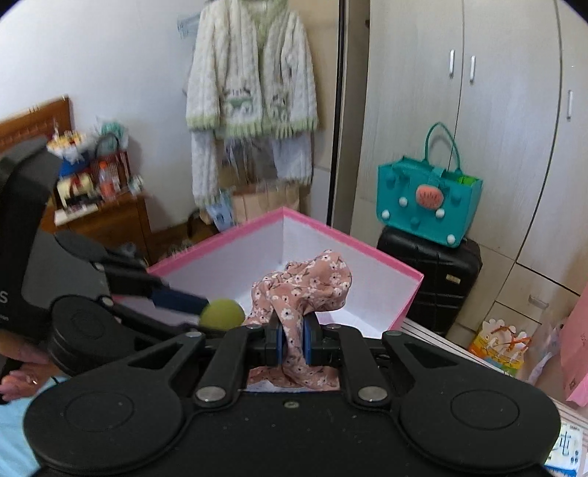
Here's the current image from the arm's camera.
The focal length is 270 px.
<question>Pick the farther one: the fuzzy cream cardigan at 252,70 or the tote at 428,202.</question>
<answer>the fuzzy cream cardigan</answer>
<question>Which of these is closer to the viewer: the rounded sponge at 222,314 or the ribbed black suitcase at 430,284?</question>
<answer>the rounded sponge</answer>
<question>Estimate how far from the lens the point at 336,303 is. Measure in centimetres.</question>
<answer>13.4 cm</answer>
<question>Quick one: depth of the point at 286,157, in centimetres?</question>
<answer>127.4 cm</answer>
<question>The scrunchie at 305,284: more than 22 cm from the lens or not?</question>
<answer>no</answer>
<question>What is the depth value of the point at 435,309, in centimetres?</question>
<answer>81.6 cm</answer>
